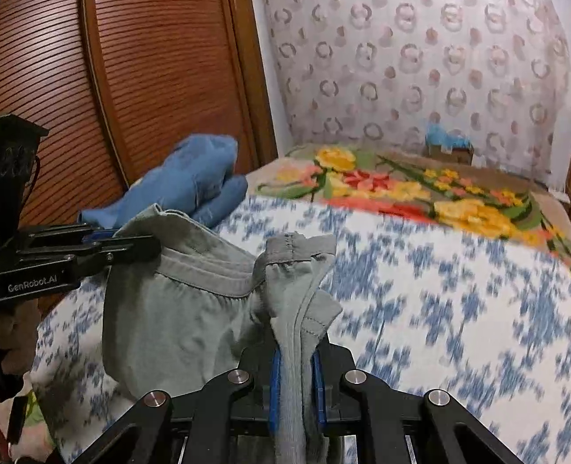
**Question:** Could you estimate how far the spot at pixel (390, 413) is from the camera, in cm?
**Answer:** 5.4

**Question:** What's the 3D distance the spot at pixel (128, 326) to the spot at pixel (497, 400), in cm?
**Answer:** 27.0

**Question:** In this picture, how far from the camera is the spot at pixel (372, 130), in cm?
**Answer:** 160.3

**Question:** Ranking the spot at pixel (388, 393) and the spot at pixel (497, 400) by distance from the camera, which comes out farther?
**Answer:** spot at pixel (497, 400)

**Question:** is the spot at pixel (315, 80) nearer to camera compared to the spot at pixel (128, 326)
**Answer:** no

